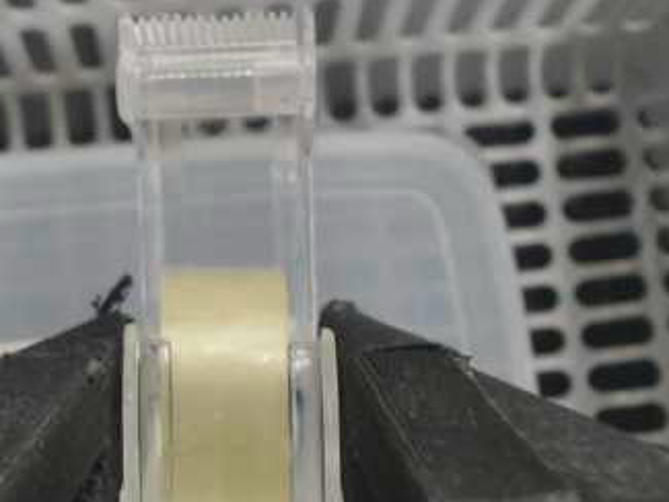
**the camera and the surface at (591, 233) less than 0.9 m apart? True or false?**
True

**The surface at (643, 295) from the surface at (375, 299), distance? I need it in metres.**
Best guess: 0.129 m.

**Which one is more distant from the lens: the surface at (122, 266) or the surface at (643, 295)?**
The more distant is the surface at (643, 295).

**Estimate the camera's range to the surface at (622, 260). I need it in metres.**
The depth is 0.450 m.

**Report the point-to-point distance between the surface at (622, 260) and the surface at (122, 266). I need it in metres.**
I'd say 0.182 m.

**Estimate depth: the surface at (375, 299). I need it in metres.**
I'd estimate 0.359 m.

